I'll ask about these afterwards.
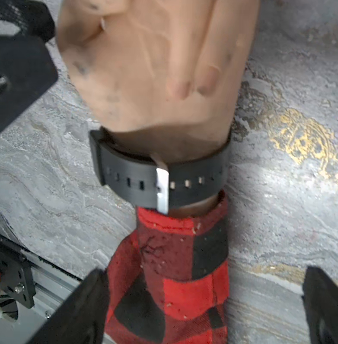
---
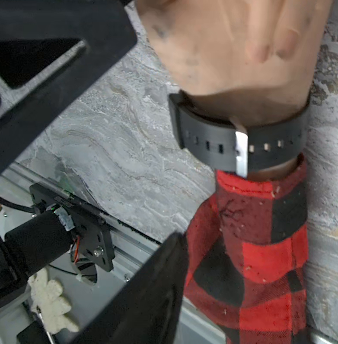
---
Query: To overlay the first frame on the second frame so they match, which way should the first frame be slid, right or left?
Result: right
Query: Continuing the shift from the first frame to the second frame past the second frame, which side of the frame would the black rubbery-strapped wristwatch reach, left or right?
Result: right
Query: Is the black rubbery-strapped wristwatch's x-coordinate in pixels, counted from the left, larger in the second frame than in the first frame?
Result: yes
